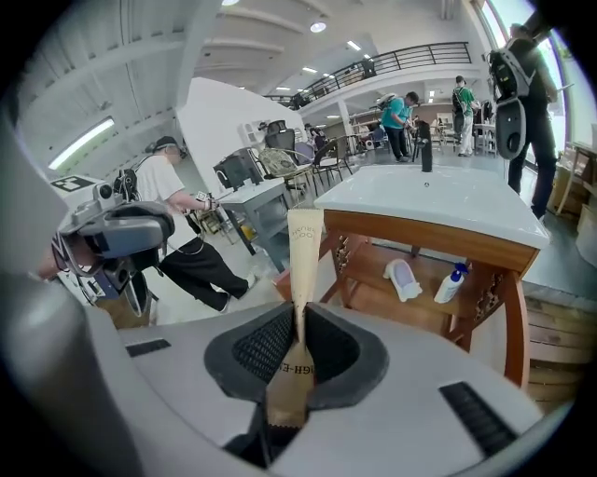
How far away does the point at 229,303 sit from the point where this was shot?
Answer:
1.18 meters
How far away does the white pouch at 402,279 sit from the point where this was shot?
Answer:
0.43 meters
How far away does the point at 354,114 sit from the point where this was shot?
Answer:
4.47 meters
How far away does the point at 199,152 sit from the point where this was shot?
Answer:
2.20 meters
